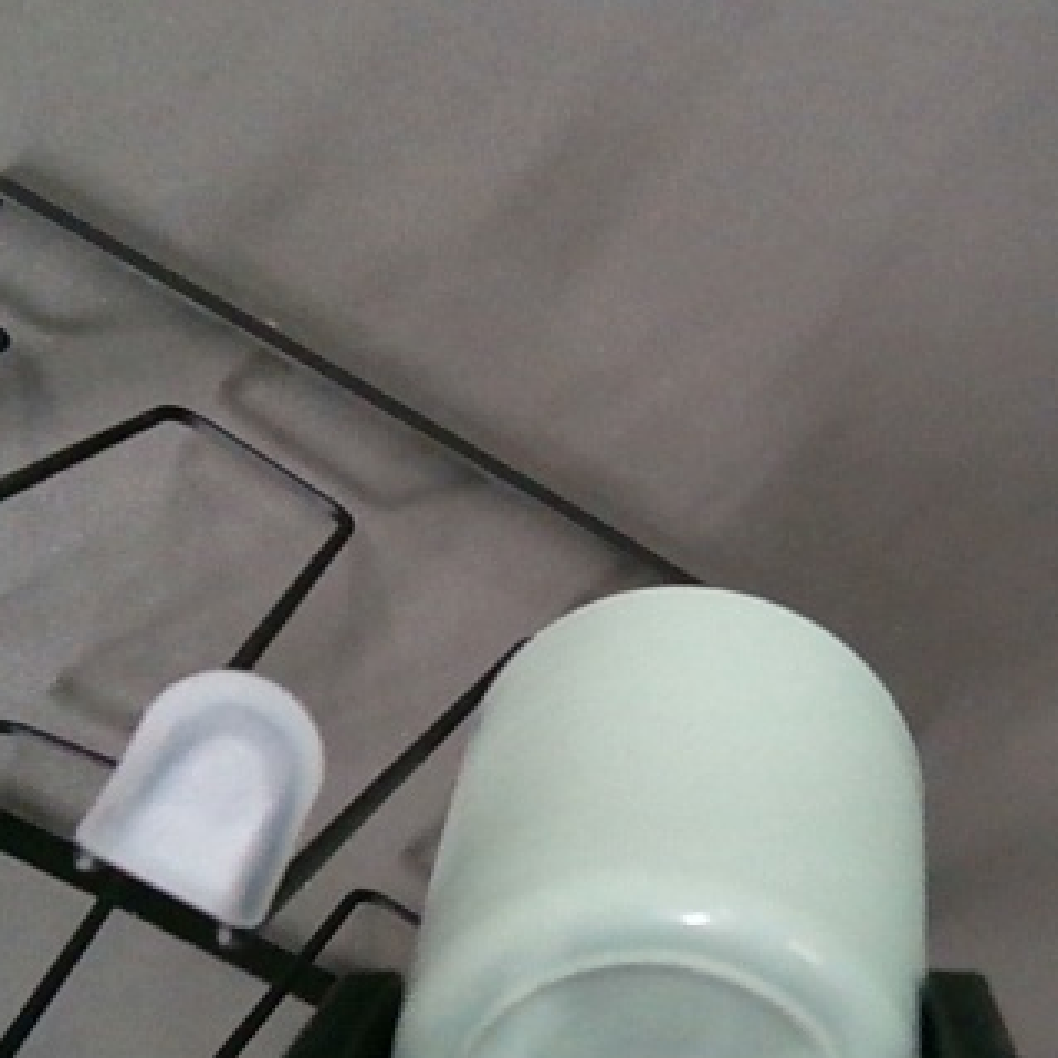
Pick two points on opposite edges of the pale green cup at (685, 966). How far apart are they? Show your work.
Physical size: about 5.4 cm
Endpoints: (422, 926), (920, 1003)
Size in pixels = sqrt((920 - 422)^2 + (1003 - 926)^2) = 504 px
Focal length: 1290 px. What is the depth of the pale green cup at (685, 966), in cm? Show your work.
Depth = focal length * physical size / size in pixels = 1290 * 5.4 / 504 = 13.8 cm
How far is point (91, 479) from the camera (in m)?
0.270
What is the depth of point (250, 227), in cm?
25.8
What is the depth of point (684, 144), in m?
0.260
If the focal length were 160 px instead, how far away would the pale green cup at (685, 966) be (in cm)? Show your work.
Depth = focal length * physical size / size in pixels = 160 * 5.4 / 504 = 1.7 cm
